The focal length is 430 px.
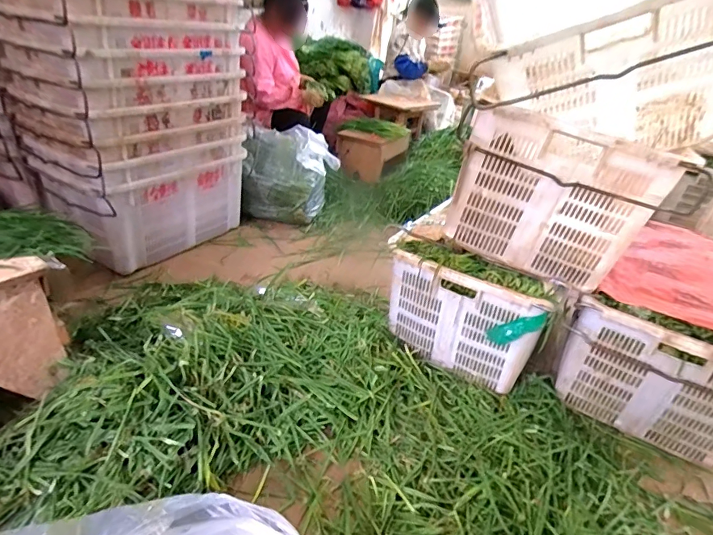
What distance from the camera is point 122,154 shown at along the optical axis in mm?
1288

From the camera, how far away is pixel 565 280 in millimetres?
999

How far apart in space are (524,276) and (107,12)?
48.54 inches

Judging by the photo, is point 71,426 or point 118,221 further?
point 118,221

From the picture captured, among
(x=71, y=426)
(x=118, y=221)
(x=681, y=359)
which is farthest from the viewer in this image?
(x=118, y=221)

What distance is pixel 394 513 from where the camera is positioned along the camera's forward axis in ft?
2.87

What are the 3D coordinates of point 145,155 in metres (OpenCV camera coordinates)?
(-0.652, -0.345, 1.340)

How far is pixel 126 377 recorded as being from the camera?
0.89 m

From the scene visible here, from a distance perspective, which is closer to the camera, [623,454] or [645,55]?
[645,55]

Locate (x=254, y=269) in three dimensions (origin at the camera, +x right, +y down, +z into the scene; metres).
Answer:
(-0.365, 0.007, 1.551)

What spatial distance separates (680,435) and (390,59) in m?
2.28

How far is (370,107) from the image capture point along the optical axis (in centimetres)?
239.8

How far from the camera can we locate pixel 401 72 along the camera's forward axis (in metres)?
2.53

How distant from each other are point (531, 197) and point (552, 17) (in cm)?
62.8

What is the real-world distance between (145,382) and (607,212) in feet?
3.28

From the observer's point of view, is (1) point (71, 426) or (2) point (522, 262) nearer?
(1) point (71, 426)

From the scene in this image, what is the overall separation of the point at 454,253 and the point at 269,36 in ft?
4.36

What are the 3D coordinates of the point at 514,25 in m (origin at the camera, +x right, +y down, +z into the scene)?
(0.438, -0.671, 1.205)

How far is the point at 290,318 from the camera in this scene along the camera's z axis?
1193 mm

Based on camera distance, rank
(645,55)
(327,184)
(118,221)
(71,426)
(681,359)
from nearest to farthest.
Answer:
(645,55)
(71,426)
(681,359)
(118,221)
(327,184)

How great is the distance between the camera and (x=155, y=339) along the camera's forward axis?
3.446 ft

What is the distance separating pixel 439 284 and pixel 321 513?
0.58 meters

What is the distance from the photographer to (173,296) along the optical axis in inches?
54.80
